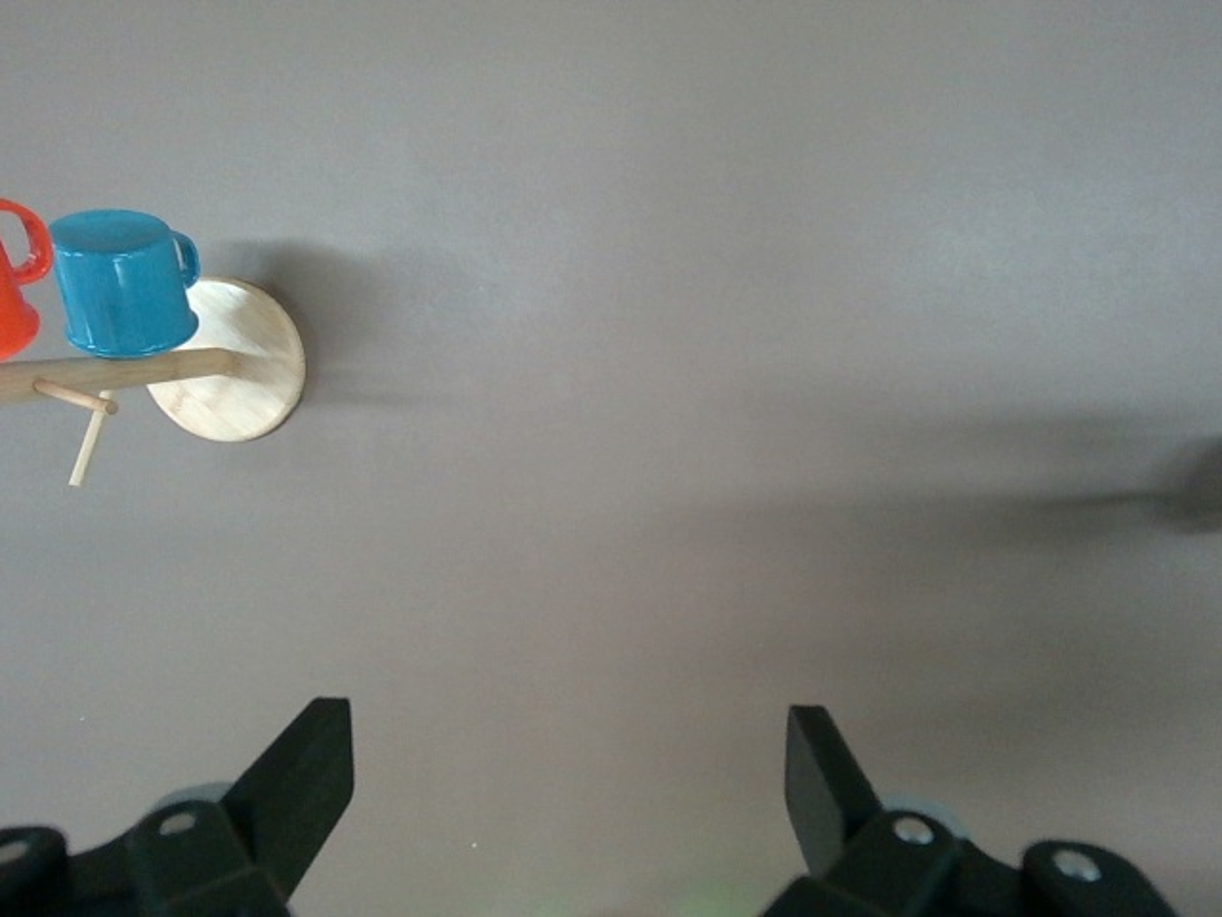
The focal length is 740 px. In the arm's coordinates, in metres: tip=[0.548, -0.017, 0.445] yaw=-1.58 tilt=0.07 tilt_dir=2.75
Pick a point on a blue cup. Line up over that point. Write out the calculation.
Blue cup: at (125, 268)
Spot straight below the gripper: (618, 460)
Gap right in the image ≈ -0.283 m
Gap up in the image ≈ 0.143 m
Image right, in the arm's axes = (cos(yaw), sin(yaw)) = (cos(-1.58), sin(-1.58)) = (-0.009, -1.000)
Image up, in the arm's axes = (-sin(yaw), cos(yaw)) = (1.000, -0.009)
Move = gap right · image right + gap up · image up = -0.283 · (-0.009, -1.000) + 0.143 · (1.000, -0.009) = (0.146, 0.282) m
Goal = tip + move = (0.548, -0.017) + (0.146, 0.282) = (0.694, 0.265) m
Length of the move = √(0.146² + 0.282²) = 0.318 m
Already lined up (within 0.02 m)? 0.318 ≥ 0.02, so no
